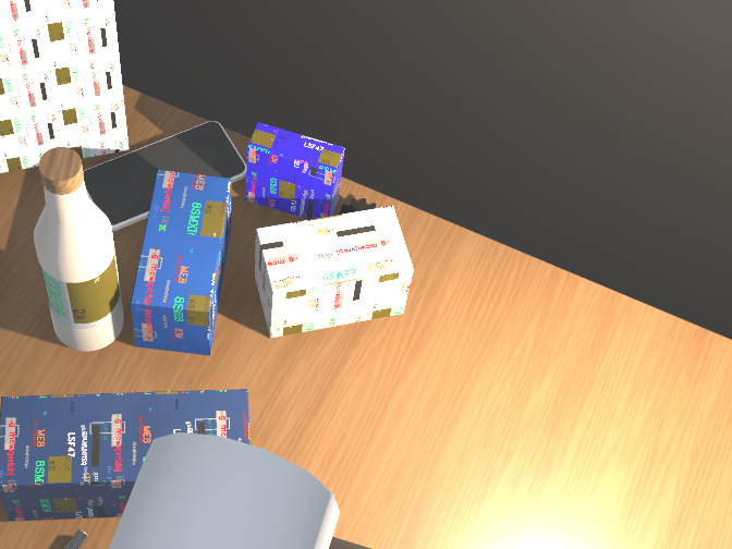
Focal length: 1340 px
Tell me the distance between the camera and point column 500, row 309.
Answer: roughly 46.8 inches
Tell me the distance between the camera and the box @ column 331, row 270.
Answer: roughly 43.5 inches
Tell me the distance between the camera and point column 119, row 422.
Answer: roughly 40.2 inches
Tell me the distance between the camera and point column 512, row 10.
Answer: roughly 57.3 inches
Tell me the distance between the camera and point column 596, row 503.
Answer: roughly 43.5 inches
Tell me the distance between the camera and point column 135, row 439.
Answer: roughly 40.0 inches
depth from camera for point column 541, row 247
Answer: roughly 70.0 inches
Using depth, how far is the box @ column 331, row 270 from point column 512, row 10?
Answer: roughly 19.1 inches
